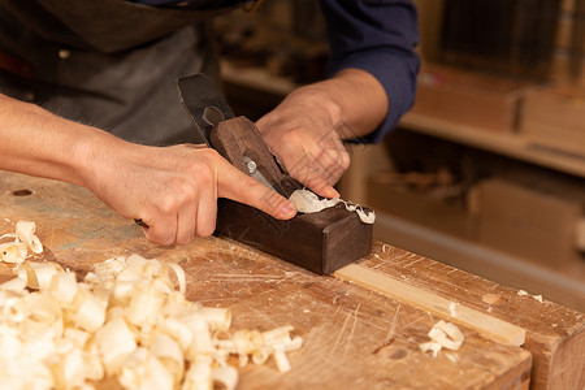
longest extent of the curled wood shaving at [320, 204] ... 83 millimeters.
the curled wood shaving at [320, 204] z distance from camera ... 1188 millimeters.
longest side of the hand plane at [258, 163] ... 237 millimeters.
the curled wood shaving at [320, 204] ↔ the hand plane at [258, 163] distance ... 79 millimeters.
